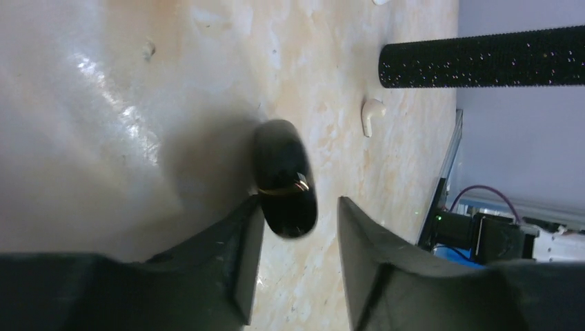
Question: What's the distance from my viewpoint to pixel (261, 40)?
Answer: Roughly 5.5 inches

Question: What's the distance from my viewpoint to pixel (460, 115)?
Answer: Roughly 27.5 inches

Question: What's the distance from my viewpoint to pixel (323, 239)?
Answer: Roughly 8.7 inches

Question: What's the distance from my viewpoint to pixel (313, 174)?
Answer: Roughly 7.7 inches

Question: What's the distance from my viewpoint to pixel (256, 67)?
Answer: Roughly 5.5 inches

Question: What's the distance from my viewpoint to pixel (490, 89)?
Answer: Roughly 25.4 inches

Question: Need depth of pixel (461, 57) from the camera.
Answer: Roughly 8.8 inches

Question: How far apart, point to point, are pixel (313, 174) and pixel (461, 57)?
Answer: Roughly 5.7 inches

